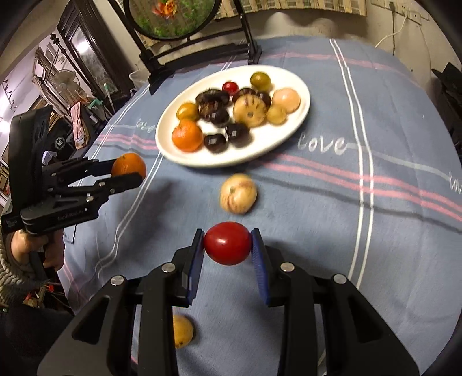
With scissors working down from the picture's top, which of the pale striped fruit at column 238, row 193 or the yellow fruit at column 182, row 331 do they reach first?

The pale striped fruit

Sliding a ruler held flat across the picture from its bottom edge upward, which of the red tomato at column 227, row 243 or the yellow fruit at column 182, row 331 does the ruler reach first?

The yellow fruit

